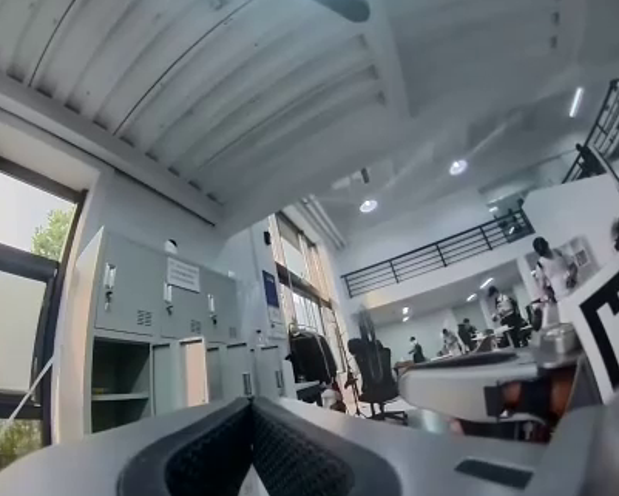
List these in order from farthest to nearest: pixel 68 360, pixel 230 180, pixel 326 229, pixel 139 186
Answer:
pixel 326 229
pixel 230 180
pixel 139 186
pixel 68 360

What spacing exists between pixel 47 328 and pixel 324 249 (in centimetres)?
622.7

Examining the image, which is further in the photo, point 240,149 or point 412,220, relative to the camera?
point 412,220

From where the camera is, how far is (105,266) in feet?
2.27

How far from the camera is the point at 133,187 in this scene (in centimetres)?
149.6

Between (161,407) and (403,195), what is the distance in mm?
6149

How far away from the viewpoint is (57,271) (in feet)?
2.97

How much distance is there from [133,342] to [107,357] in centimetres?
39.4

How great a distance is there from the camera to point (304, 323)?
431.3cm

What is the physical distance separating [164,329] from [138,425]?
39.51 inches

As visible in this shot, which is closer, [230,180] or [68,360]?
[68,360]

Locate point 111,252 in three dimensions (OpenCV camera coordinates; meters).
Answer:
(-0.802, -0.010, 0.743)

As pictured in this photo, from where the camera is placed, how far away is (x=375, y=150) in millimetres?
1800

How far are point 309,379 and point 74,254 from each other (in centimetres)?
269.8

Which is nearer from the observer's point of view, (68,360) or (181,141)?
(68,360)

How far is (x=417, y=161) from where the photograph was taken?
492.7 cm

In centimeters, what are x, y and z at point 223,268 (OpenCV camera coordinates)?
(-84.6, 18.6, 217.7)

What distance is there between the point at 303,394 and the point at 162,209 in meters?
2.06

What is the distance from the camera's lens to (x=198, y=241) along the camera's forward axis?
6.520 ft

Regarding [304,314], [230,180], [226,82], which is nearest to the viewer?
[226,82]

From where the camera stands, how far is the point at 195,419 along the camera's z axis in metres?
0.07

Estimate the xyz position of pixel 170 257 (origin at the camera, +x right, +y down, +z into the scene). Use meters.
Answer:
(-0.700, 0.030, 1.047)

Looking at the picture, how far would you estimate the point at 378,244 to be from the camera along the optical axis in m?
6.39
